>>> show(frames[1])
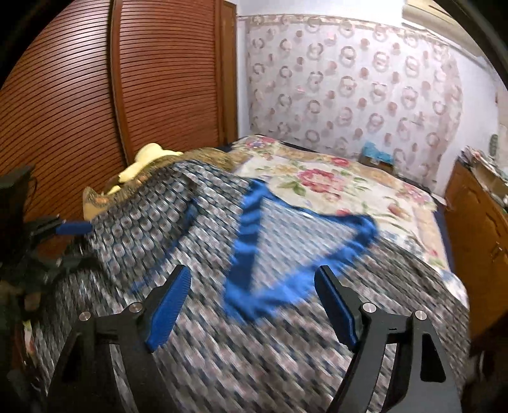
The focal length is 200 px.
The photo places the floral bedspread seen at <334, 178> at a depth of 97.1 cm.
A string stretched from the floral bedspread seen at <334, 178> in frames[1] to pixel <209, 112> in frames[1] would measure 82.5 cm.
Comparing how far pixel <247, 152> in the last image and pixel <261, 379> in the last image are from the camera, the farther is pixel <247, 152> in the last image.
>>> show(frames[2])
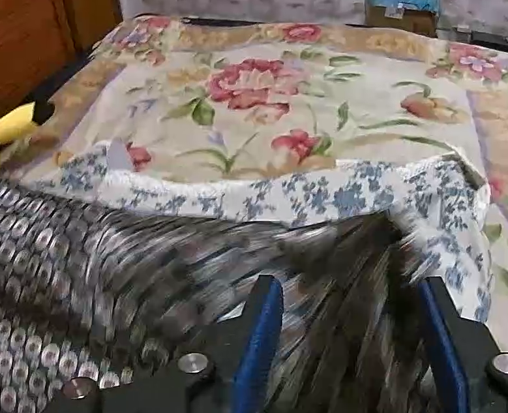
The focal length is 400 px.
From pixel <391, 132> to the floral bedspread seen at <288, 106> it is 25.1 cm.
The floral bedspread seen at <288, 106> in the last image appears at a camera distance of 93.8 cm.
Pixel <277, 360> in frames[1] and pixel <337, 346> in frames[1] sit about 5.9 cm from each other.
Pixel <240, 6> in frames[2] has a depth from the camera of 185.3 cm.
